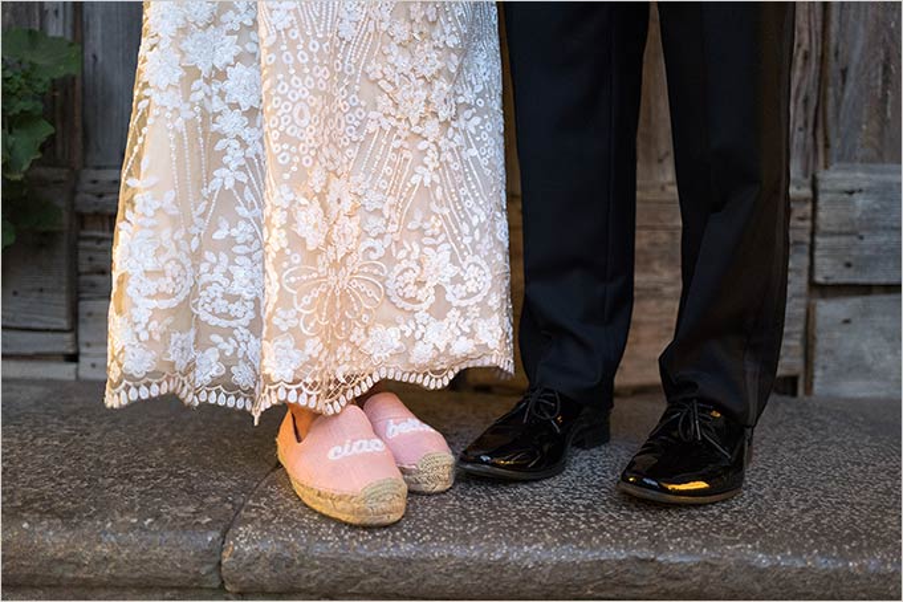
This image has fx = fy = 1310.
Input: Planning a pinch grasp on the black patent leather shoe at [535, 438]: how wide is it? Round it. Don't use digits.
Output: twelve centimetres
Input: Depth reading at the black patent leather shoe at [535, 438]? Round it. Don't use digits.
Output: two hundred centimetres
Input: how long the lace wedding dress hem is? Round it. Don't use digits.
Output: sixty centimetres
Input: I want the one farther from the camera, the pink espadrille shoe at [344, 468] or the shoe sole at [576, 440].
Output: the shoe sole
